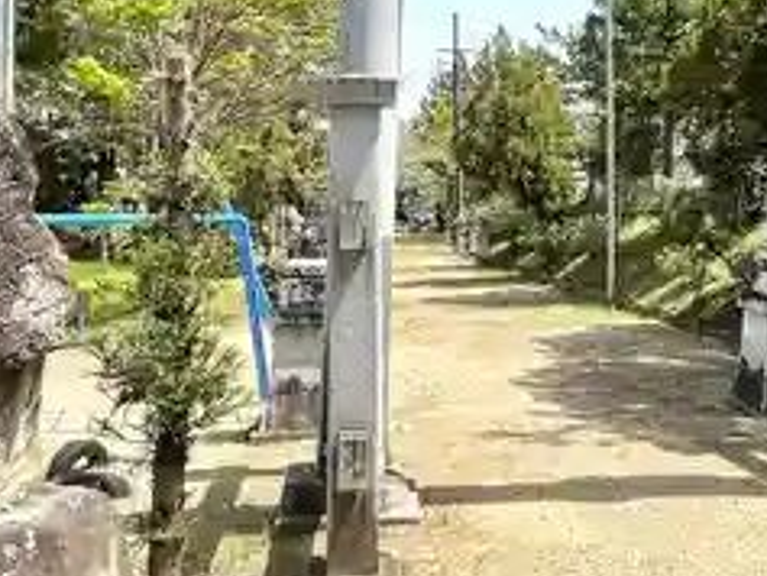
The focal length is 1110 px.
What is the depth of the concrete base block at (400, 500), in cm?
608.2
